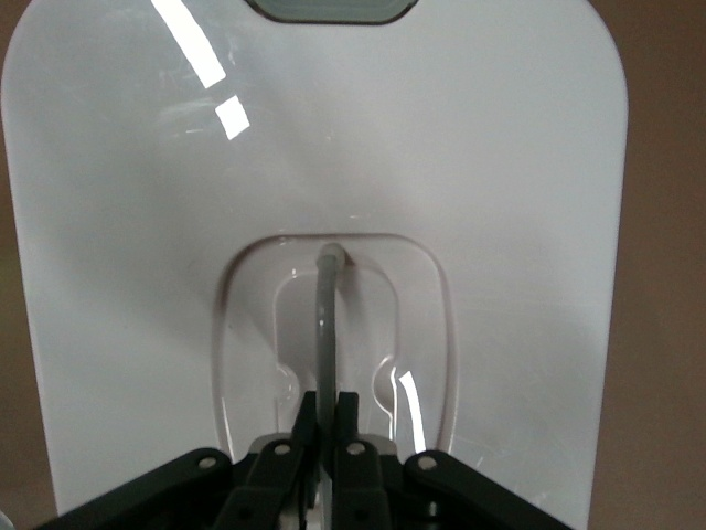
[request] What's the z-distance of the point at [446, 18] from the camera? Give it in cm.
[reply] 15.6
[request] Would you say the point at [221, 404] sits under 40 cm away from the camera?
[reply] yes
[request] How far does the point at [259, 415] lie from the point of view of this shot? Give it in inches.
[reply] 7.4
